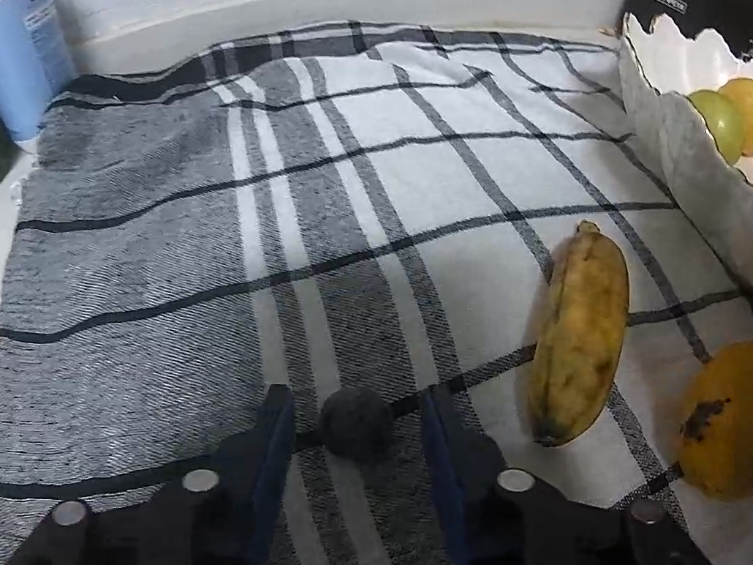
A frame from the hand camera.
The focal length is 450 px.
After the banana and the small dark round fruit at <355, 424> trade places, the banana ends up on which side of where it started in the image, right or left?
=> Left
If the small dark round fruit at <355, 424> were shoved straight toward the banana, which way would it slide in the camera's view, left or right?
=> Right
